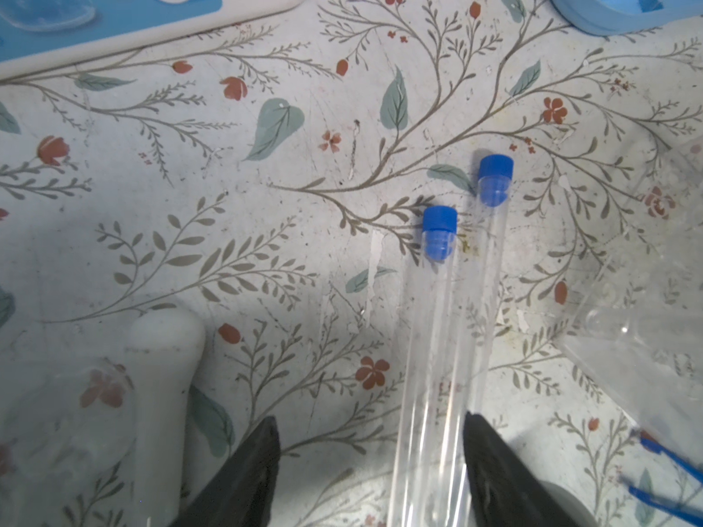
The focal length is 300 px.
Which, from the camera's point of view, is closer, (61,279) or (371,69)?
(61,279)

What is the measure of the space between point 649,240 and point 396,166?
0.143 m

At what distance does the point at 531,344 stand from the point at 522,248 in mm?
44

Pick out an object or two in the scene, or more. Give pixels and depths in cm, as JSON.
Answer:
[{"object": "floral table covering", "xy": [222, 182], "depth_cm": 13.6}]

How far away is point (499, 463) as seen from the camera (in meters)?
0.069

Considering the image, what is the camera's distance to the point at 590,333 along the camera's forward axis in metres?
0.133

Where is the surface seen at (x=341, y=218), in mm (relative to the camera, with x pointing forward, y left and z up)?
(138, 4, 20)

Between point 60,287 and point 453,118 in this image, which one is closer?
point 60,287

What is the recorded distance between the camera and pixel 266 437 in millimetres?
85

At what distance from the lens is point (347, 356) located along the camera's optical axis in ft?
0.427

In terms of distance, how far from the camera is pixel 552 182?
5.92 inches

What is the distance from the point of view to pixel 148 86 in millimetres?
139

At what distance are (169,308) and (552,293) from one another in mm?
172

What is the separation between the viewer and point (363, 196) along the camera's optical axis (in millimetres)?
141

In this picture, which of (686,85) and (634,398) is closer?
(634,398)

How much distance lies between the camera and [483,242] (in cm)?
14.2

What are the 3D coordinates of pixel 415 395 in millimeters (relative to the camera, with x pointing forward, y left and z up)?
(130, -29, -55)

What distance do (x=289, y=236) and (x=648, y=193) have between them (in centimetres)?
19.5
